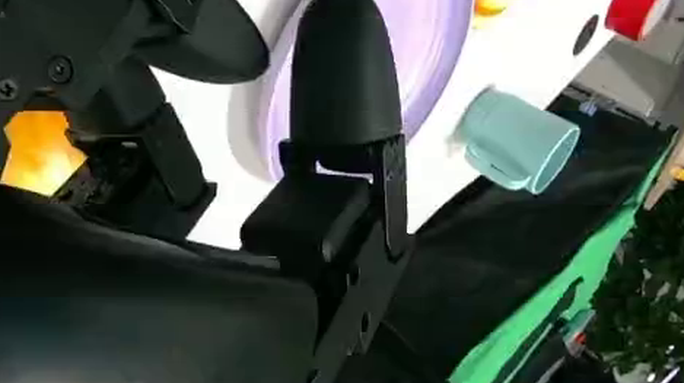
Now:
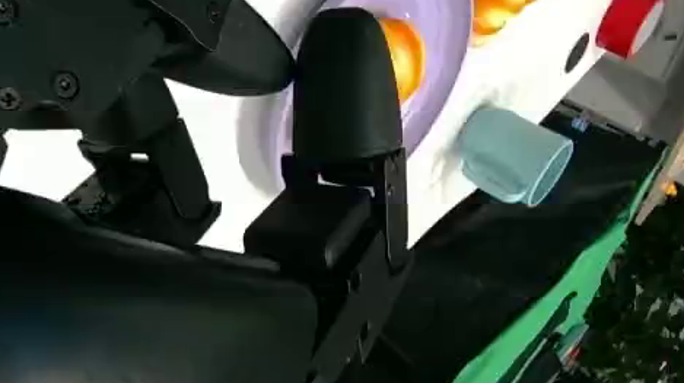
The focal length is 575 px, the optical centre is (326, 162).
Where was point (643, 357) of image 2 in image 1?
[651, 341]
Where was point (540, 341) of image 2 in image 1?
[545, 326]
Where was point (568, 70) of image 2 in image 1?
[576, 53]
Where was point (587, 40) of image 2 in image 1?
[596, 21]
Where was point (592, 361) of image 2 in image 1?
[598, 345]
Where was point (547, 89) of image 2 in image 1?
[554, 73]
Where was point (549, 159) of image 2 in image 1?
[553, 146]
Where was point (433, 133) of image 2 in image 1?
[434, 118]
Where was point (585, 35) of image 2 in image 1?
[594, 17]
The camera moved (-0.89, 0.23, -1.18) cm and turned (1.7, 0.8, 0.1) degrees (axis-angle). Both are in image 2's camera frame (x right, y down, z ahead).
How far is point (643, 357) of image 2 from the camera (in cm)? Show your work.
Match in image 1: (651, 341)
Lens distortion: small
Without the rotation = (651, 341) rotated by (-1.7, -0.8, -0.1) degrees = (644, 358)
Disparity in x = 644 - 643 = 1 px, too small to triangulate
Depth by eye: about 368.3 cm
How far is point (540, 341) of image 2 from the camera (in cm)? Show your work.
Match in image 1: (545, 326)
Lens distortion: small
Without the rotation = (545, 326) rotated by (-1.7, -0.8, -0.1) degrees = (538, 343)
Disparity in x = 538 - 540 = -2 px, too small to triangulate
Depth by eye: about 116.2 cm
